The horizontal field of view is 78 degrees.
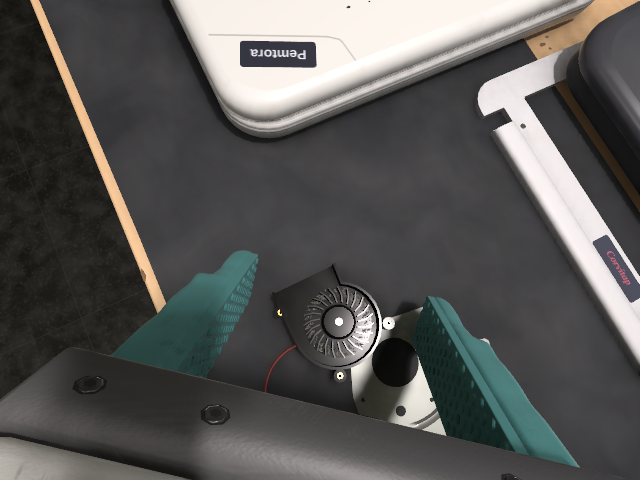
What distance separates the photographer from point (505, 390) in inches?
4.48

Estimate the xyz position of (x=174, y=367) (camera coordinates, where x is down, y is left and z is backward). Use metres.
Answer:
(0.029, 0.033, -0.090)

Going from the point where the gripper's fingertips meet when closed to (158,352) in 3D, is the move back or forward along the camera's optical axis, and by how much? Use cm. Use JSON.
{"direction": "back", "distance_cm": 9.1}

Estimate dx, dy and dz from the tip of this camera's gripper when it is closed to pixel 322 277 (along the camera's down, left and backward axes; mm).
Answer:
(-8, 6, -20)

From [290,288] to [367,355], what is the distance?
0.165 ft

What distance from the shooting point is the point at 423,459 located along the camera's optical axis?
6.5 centimetres

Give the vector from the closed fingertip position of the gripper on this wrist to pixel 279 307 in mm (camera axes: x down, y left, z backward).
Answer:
(6, 27, -8)

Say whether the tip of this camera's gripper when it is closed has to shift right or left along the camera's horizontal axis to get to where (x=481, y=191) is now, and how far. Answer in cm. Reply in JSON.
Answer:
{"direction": "right", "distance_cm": 8.3}

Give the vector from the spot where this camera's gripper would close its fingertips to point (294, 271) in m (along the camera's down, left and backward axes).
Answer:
(-0.011, 0.021, -0.021)

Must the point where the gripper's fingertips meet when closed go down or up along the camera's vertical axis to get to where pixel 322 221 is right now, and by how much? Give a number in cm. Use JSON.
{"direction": "up", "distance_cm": 3.7}

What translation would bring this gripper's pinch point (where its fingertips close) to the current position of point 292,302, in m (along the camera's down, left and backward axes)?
(0.005, 0.022, -0.016)

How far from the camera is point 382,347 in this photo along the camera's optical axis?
0.20m

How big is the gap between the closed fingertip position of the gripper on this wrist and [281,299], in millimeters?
32

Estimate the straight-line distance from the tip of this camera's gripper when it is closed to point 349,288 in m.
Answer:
0.02

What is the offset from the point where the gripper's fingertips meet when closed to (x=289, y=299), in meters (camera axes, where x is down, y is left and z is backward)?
(0.003, 0.023, -0.016)

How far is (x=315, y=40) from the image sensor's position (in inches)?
7.90

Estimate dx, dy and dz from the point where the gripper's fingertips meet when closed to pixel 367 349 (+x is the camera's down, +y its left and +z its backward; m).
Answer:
(0.028, -0.016, -0.013)

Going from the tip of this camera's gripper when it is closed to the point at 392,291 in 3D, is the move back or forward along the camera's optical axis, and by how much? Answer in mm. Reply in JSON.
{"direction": "forward", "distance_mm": 22}

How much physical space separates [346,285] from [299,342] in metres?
0.04

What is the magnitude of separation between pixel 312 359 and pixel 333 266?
0.152ft
